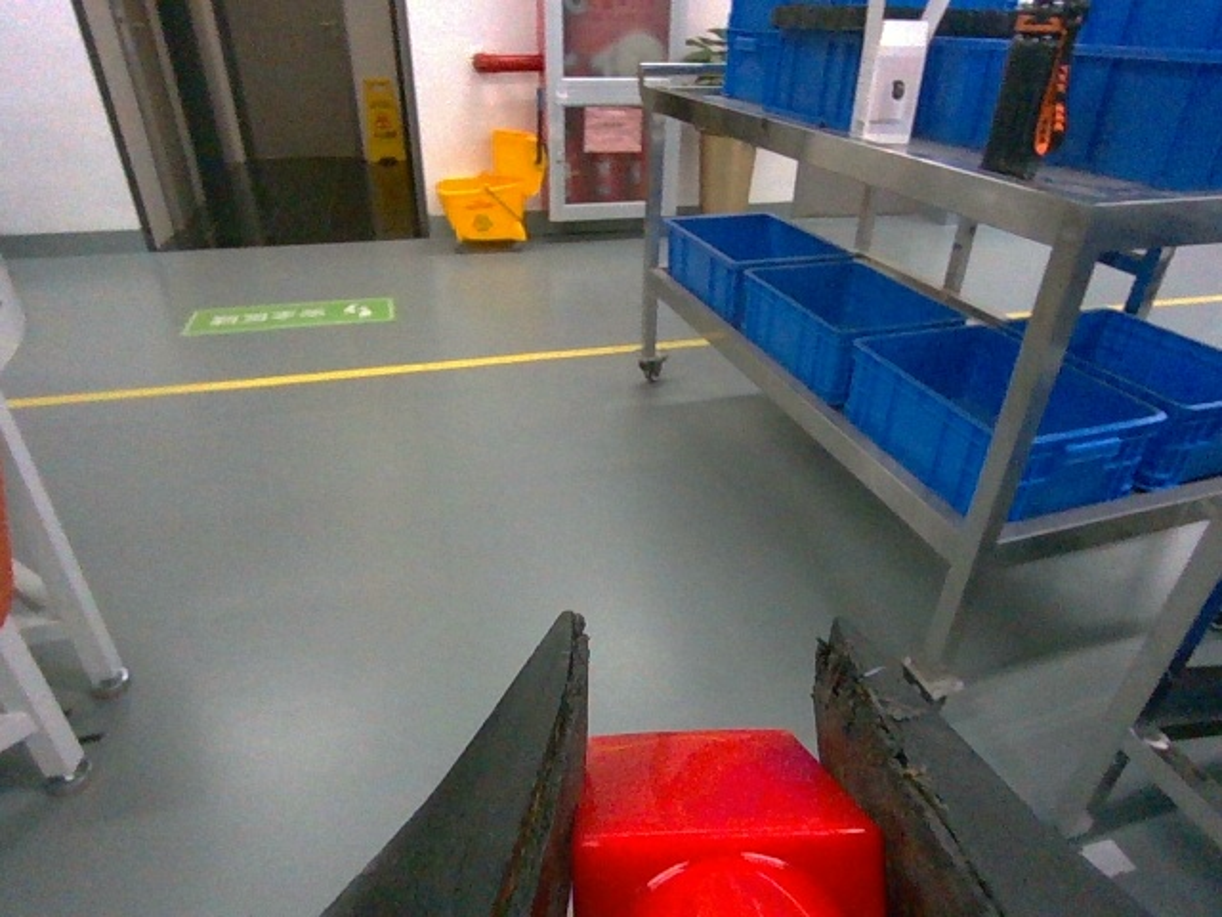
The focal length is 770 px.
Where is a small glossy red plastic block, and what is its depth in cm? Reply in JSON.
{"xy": [676, 803], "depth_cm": 8.3}
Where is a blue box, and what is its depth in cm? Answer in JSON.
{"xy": [812, 344], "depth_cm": 159.6}
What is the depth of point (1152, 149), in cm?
109.9
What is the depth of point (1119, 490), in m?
1.277
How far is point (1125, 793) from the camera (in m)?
1.261
